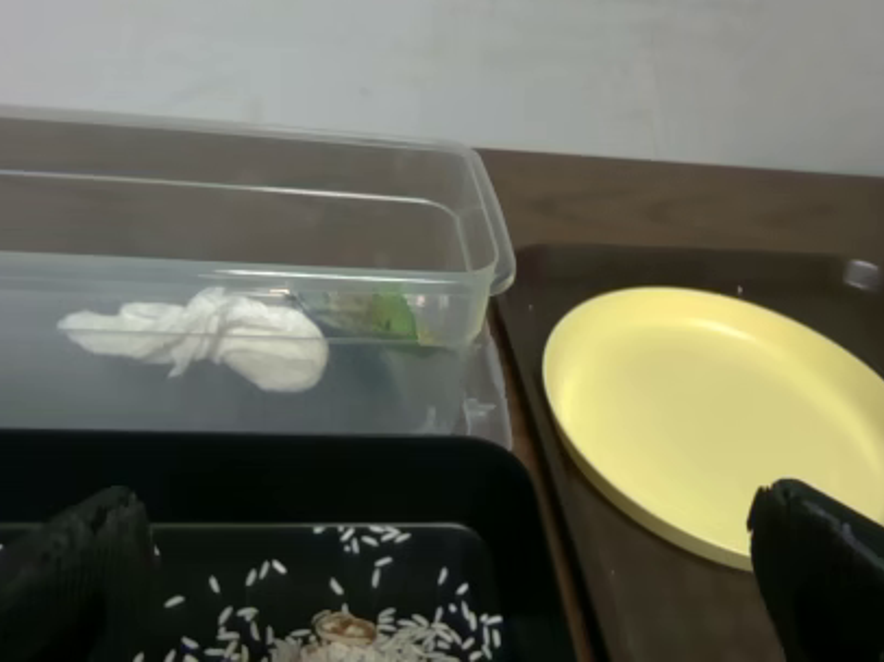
what is distance of the pale yellow plate at (715, 401) to the camera
A. 78.3 cm B. 36.5 cm C. 168.2 cm D. 361.1 cm
Answer: B.
Compared with the jaws, is the pale yellow plate at (715, 401) on the left or the right?
A. left B. right
Answer: B.
